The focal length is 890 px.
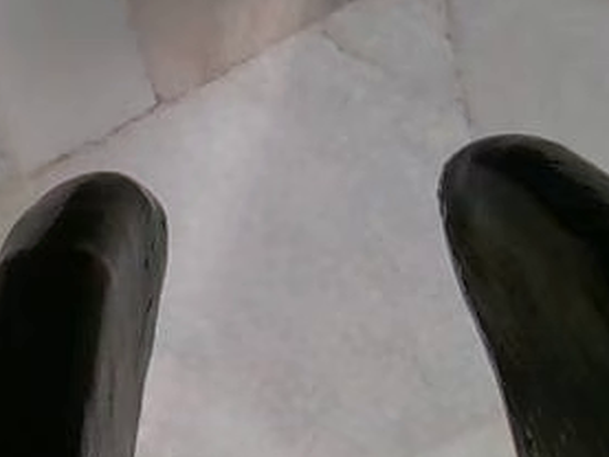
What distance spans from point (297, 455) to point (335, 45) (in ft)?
0.999

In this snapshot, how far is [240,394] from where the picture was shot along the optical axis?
663 millimetres

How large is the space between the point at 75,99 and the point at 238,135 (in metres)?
0.120

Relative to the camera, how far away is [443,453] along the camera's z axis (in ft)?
2.288

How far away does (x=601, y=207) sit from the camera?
3.32 inches

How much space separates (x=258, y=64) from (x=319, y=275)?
0.528 ft

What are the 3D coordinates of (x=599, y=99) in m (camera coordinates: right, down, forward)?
(0.218, -0.097, 0.705)

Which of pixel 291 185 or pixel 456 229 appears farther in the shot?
pixel 291 185

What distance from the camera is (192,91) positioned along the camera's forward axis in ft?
2.100

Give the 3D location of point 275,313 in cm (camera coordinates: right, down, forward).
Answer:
(-2.2, 6.3, 66.4)

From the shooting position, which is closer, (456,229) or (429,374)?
(456,229)

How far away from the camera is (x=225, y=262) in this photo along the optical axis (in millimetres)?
653

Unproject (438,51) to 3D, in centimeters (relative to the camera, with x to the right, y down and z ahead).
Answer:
(9.7, -13.0, 67.8)

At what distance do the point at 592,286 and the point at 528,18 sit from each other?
0.653 meters

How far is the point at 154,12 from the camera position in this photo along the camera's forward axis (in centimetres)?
63.2

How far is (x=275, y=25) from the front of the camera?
2.137 ft

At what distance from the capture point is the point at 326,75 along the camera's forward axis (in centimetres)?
66.1

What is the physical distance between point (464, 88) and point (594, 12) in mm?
116

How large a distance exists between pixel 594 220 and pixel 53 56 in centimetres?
58.5

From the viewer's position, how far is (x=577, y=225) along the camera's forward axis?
8.2 centimetres
